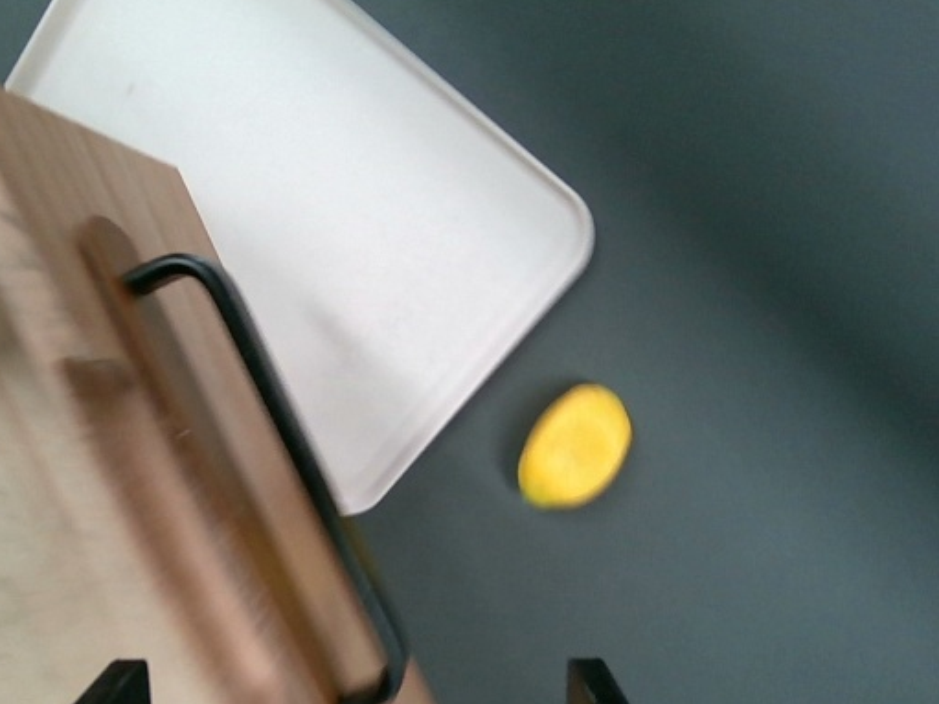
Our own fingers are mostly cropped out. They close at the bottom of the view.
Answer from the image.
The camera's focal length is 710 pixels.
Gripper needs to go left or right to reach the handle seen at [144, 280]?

Left.

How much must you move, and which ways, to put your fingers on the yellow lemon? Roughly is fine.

Right by 120 mm, up by 6 mm, forward by 286 mm.

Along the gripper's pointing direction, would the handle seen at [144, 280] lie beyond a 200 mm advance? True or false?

False.

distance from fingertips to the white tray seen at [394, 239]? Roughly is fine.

Approximately 361 mm.

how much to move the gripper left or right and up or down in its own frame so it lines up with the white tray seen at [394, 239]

Right by 6 mm, up by 137 mm.

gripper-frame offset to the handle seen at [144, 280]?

Left by 73 mm, up by 91 mm, forward by 88 mm.

